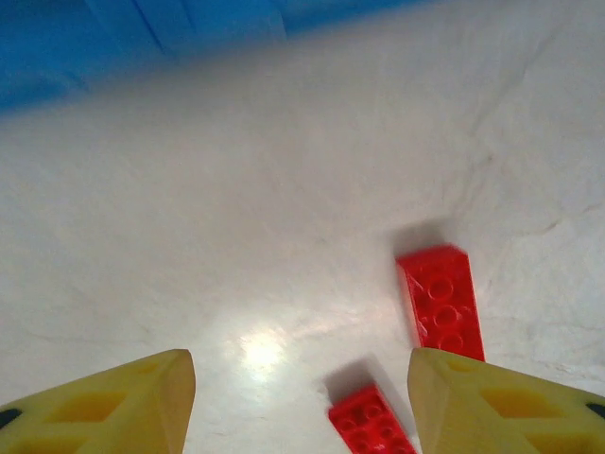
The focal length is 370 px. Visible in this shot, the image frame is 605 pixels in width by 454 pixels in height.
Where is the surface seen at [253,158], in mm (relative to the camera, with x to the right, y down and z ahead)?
(-22, -35, 187)

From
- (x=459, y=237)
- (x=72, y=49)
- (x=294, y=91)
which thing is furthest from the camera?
(x=459, y=237)

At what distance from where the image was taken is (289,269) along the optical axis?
0.202 m

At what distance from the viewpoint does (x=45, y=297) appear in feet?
0.652

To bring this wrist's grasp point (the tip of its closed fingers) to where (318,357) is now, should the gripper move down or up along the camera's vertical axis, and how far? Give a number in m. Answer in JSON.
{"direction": "down", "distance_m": 0.040}

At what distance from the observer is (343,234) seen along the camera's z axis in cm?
19.9

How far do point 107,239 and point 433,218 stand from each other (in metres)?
0.173

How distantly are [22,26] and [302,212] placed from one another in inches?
5.20

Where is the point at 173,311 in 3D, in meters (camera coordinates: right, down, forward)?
(-0.068, 0.046, 0.204)

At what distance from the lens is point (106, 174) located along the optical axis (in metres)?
0.186

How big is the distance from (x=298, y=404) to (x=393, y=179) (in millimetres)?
143

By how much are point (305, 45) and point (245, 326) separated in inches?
5.89

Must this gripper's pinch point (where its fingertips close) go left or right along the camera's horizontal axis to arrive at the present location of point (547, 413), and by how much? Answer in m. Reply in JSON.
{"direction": "right", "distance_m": 0.042}

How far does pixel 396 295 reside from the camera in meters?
0.208

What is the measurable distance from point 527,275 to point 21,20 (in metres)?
0.256

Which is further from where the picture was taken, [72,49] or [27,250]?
[27,250]

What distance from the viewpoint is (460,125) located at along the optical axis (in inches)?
7.42

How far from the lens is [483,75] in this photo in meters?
0.183

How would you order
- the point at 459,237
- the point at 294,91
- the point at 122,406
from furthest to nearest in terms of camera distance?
the point at 459,237, the point at 294,91, the point at 122,406

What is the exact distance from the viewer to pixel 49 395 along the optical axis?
6.7 cm

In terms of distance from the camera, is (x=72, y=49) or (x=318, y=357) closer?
(x=72, y=49)

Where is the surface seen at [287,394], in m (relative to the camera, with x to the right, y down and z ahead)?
(-0.006, 0.099, 0.220)

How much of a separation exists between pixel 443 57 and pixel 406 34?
0.070ft

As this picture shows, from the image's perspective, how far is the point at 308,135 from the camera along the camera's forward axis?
186 mm

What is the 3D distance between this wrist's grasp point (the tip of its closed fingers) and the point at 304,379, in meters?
0.137

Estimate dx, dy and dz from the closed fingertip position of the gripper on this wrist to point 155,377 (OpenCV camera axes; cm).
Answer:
(-2.9, -0.5, -1.9)

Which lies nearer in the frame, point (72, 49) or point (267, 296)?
point (72, 49)
